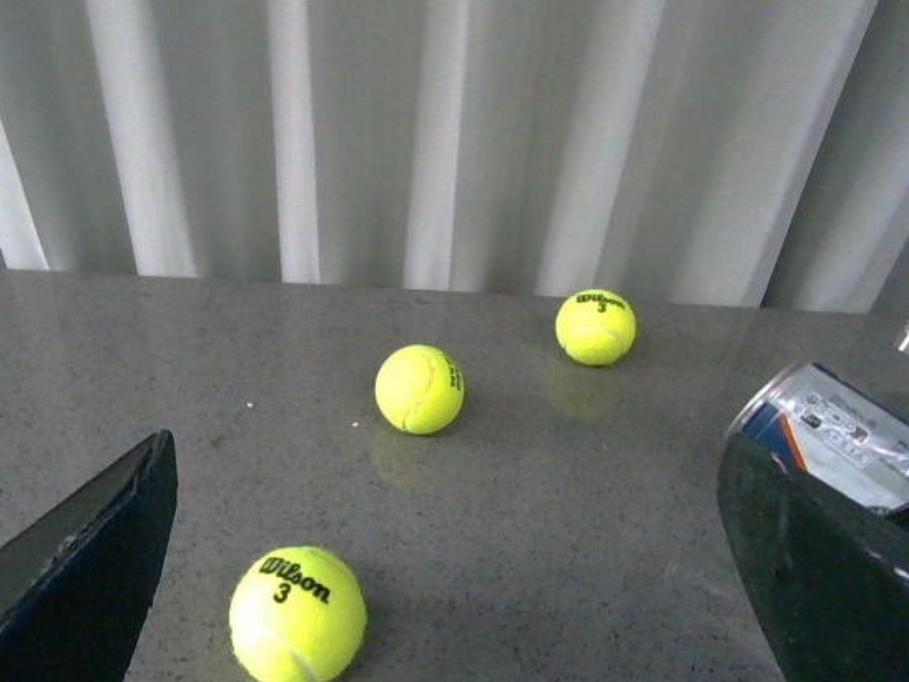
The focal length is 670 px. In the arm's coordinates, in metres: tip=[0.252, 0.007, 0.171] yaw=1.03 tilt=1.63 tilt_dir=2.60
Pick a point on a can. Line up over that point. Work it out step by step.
Can: pixel (826, 431)
Where the gripper would land: below the image
Error right in the image: about 0.231 m
Error up in the image: about 0.202 m
Image right, in the arm's axes = (cos(yaw), sin(yaw)) = (cos(1.03), sin(1.03)) = (0.515, 0.857)
Image up, in the arm's axes = (-sin(yaw), cos(yaw)) = (-0.857, 0.515)
Move = error right * image right + error up * image up = 0.231 * (0.515, 0.857) + 0.202 * (-0.857, 0.515) = (-0.054, 0.302) m
Target = tip + move = (0.252, 0.007) + (-0.054, 0.302) = (0.198, 0.309) m
Length of the move = sqrt((-0.054)^2 + 0.302^2) = 0.307 m
Lined up already (within 0.02 m)? 0.307 >= 0.02, so no
